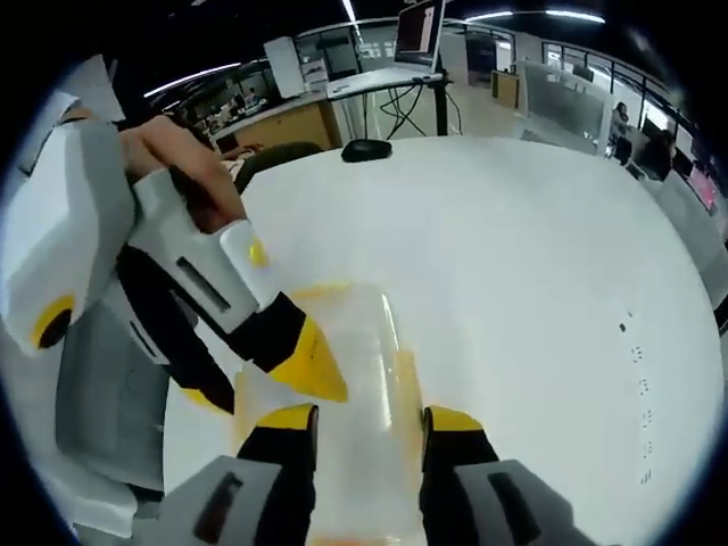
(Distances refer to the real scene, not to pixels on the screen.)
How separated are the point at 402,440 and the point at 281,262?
25.3 centimetres

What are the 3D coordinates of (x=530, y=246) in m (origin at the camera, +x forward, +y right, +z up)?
(0.245, 0.207, 0.055)

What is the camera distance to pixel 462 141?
0.43 meters

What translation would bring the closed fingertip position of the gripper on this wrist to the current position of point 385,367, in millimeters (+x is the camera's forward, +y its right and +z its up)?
(76, 6, -14)

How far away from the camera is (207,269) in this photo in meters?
0.07

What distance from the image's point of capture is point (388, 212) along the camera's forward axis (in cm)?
31.9

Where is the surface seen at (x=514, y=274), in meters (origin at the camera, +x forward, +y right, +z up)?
(0.229, 0.166, 0.017)

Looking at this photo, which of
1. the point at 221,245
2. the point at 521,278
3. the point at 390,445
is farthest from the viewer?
the point at 521,278

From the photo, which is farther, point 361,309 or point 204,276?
point 361,309

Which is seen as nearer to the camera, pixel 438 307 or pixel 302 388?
pixel 302 388

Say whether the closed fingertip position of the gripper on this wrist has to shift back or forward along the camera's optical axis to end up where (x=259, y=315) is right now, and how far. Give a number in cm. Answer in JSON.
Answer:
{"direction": "back", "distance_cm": 4.7}

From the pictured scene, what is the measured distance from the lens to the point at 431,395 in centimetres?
18.3

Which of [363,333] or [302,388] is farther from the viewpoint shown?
[363,333]

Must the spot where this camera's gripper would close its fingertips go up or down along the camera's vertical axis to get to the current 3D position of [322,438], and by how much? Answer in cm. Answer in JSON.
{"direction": "down", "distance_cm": 7.3}

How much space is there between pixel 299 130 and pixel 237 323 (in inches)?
74.49

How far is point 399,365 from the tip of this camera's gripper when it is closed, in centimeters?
7.8

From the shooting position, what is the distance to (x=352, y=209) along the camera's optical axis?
0.34 metres

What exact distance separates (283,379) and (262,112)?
2.01m

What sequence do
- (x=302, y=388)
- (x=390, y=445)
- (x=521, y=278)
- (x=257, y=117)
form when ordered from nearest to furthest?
(x=302, y=388), (x=390, y=445), (x=521, y=278), (x=257, y=117)

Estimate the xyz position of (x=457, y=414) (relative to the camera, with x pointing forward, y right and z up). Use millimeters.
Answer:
(89, 40, -54)

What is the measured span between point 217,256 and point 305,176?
1.413 feet

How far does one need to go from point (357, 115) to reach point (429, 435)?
201.6cm

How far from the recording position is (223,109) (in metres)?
1.60

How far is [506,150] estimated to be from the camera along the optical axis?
0.39m

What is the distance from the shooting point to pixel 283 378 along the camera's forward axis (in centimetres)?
9.4

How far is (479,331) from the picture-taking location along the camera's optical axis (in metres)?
0.20

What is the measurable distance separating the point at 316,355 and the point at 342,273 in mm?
180
